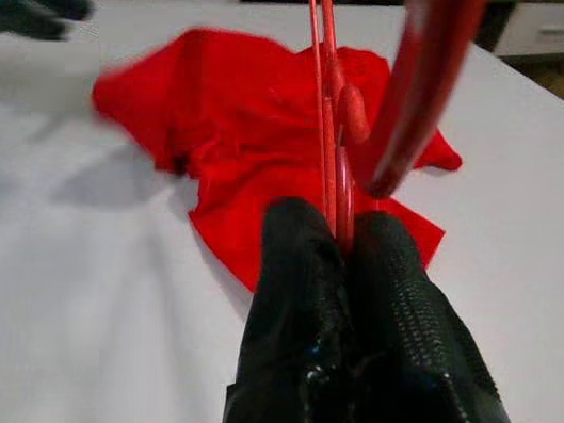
- depth offset the spot at pixel 90,83 relative to the spot at pixel 189,72 (inches): 3
- depth of the spot at pixel 11,266 (inches): 10
- which farther the spot at pixel 22,107 vs the spot at pixel 117,297: spot at pixel 22,107
- the spot at pixel 254,110 distance to camera (inches): 13
- viewer distance to the spot at pixel 57,210 (inches): 12
- line length the spot at pixel 11,266 to the spot at pixel 189,72 (inches): 7
